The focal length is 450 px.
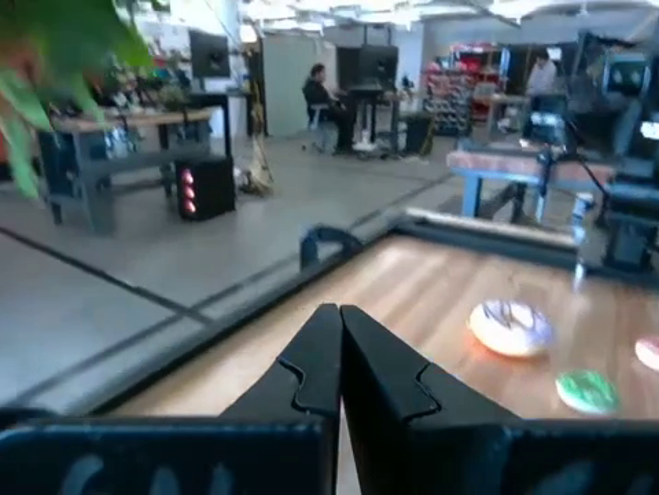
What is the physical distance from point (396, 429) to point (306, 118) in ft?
20.256

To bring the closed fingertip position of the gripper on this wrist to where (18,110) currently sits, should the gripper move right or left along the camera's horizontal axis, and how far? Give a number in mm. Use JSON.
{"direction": "left", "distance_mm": 118}

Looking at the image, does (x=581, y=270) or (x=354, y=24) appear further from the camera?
(x=354, y=24)

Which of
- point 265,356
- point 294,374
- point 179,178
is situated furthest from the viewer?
point 179,178

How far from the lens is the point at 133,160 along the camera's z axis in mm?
3882

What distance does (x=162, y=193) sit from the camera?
504.0 cm

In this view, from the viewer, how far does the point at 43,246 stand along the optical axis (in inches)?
137.75

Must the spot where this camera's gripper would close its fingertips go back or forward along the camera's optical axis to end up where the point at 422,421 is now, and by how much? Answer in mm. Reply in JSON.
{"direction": "back", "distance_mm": 51}

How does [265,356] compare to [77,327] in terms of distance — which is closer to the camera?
[265,356]

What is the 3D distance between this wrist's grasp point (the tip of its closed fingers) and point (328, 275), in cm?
57.3

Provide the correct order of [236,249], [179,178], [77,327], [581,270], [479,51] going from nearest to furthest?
[581,270] < [77,327] < [236,249] < [179,178] < [479,51]

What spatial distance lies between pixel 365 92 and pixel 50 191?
3873 millimetres

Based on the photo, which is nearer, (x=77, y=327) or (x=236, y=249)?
(x=77, y=327)

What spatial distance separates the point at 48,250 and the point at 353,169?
135.41 inches

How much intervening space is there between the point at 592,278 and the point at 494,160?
4.139 feet

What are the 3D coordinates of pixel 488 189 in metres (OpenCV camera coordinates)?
(0.826, -0.305, 2.373)

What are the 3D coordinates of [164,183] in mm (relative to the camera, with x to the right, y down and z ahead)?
(-1860, -716, 4895)

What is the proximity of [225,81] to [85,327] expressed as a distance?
11.975 ft

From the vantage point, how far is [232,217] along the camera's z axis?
14.017ft

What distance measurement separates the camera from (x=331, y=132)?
6189 millimetres

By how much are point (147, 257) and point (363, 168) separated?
121.16 inches

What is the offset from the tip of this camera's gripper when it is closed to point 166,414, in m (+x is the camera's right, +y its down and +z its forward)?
(-0.150, 0.129, 0.277)

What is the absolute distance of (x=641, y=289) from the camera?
66.2 centimetres

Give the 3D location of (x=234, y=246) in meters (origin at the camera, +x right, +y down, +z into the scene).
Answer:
(-0.777, -0.005, 3.573)

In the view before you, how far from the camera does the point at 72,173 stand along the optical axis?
3.888 metres

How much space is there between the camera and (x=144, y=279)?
9.664 ft

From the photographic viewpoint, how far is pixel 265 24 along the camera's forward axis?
542.9 centimetres
